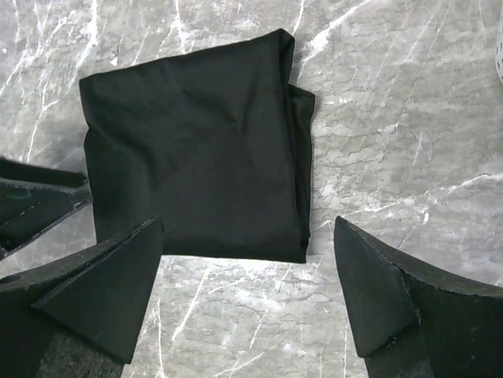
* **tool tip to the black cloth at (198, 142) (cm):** 16
